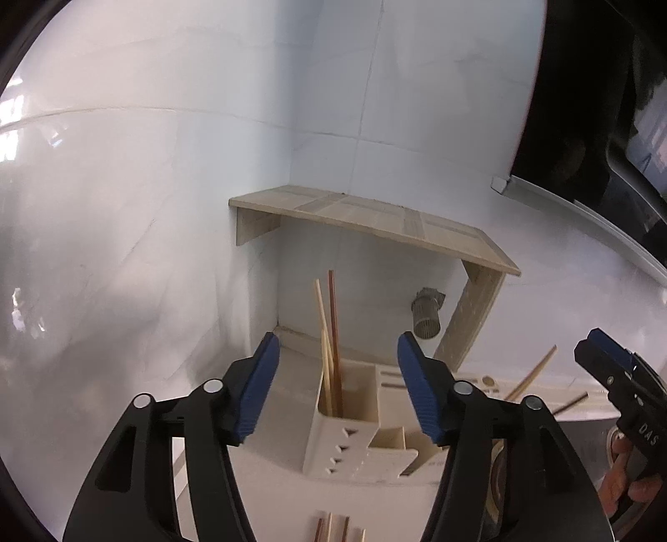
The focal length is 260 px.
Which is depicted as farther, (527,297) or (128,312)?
(527,297)

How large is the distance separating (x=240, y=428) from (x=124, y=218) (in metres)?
0.16

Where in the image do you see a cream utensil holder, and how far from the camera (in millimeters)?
[354, 442], 207 millimeters

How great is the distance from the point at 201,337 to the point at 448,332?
13.18 inches

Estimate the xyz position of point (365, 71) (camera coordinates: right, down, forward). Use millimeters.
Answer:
(41, -281, 270)

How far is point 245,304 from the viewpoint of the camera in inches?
13.40

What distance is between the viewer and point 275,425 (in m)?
0.33

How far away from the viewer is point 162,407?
6.5cm

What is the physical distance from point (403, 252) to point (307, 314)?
20.5 cm

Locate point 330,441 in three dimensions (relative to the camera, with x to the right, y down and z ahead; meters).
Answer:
(-0.005, 0.158, 0.210)

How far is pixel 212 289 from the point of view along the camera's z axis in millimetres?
256

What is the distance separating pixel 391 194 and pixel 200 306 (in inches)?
10.99

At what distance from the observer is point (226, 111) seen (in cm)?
18.6

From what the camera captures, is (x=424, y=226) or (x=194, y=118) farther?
(x=424, y=226)

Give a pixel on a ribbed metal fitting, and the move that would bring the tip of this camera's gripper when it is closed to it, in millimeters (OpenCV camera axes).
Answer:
(427, 319), offset (127, 24, 203)

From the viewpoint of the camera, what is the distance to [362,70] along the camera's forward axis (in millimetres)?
269

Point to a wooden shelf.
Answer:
(375, 217)

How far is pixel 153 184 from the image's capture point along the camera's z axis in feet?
0.47

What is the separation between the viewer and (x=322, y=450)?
0.22 metres

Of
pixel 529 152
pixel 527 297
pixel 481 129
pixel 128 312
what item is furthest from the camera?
pixel 527 297
